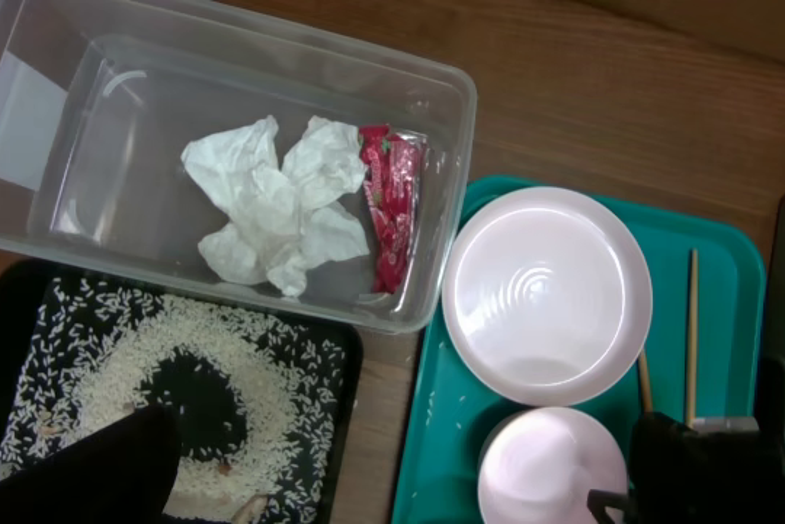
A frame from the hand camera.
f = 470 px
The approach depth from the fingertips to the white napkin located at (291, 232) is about 10.3 inches.
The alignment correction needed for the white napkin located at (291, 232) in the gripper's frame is 3.4 inches to the left and 2.5 inches down.
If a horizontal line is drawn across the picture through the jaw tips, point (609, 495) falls below it.
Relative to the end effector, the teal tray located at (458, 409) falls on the right.
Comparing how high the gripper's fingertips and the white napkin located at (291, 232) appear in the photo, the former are lower.
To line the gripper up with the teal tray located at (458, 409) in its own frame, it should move 1.7 inches to the right and 8.5 inches down.
